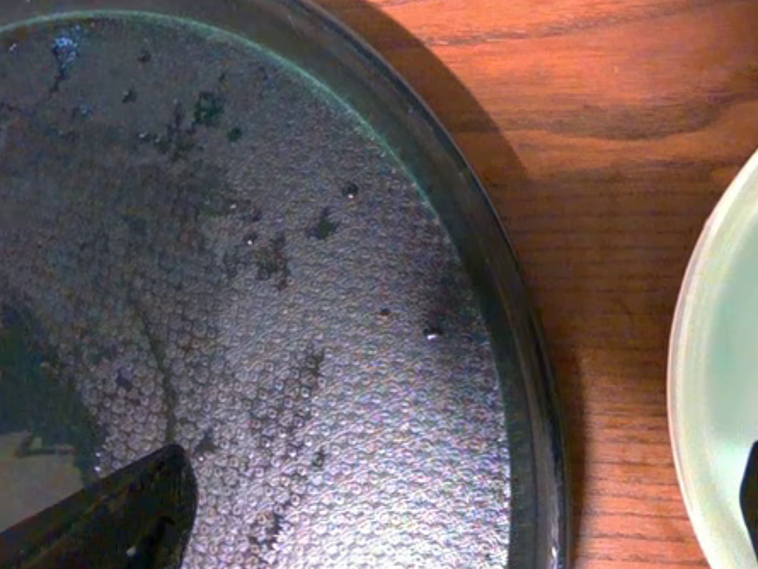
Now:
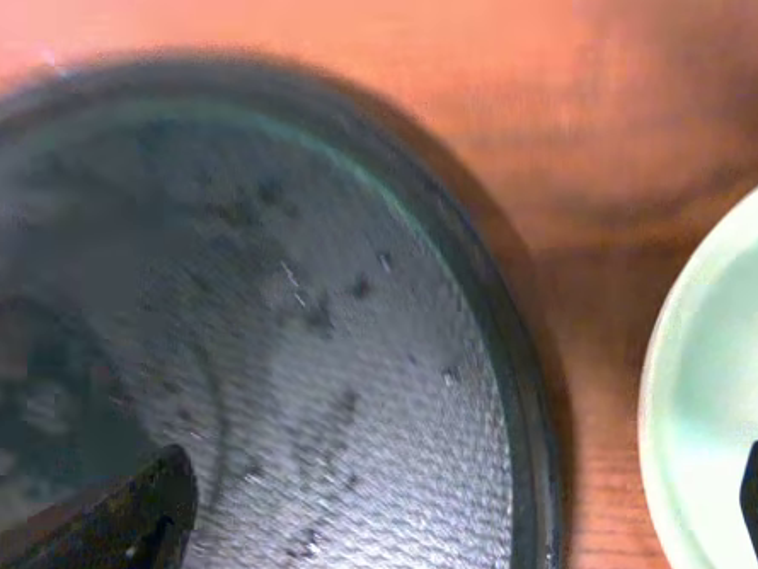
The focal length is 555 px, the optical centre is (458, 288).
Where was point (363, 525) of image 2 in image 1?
[333, 507]
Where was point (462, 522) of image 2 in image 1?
[450, 503]
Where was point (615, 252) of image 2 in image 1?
[634, 175]
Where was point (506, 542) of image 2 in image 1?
[503, 527]
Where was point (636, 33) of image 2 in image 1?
out of view
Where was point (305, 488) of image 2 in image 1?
[265, 465]
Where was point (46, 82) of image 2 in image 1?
out of view
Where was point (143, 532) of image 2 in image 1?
on the gripper
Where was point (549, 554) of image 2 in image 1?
[553, 540]
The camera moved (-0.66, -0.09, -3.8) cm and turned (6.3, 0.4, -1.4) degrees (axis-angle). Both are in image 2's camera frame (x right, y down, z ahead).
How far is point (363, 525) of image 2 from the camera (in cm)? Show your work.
In image 1: (333, 507)
Lens distortion: small
With the camera's turn undone = (333, 507) rotated by (-6.3, -0.4, 1.4) degrees = (316, 578)
Shift in y = 578 - 525 = 53 px
Pixels from centre = 578 - 288 = 290 px
Depth = (focal length * move down - pixels from centre * move ahead) / shift = (555 * (-0.09) - 290 * (-3.8)) / 53 = (-49.95 - (-1102)) / 53 = 1052.05 / 53 = 19.8 cm
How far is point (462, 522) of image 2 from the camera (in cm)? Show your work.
In image 1: (450, 503)
Lens distortion: small
With the camera's turn undone = (450, 503) rotated by (-6.3, -0.4, 1.4) degrees = (439, 576)
Shift in y = 576 - 522 = 54 px
Pixels from centre = 576 - 288 = 288 px
Depth = (focal length * move down - pixels from centre * move ahead) / shift = (555 * (-0.09) - 288 * (-3.8)) / 54 = (-49.95 - (-1094.4)) / 54 = 1044.45 / 54 = 19.3 cm
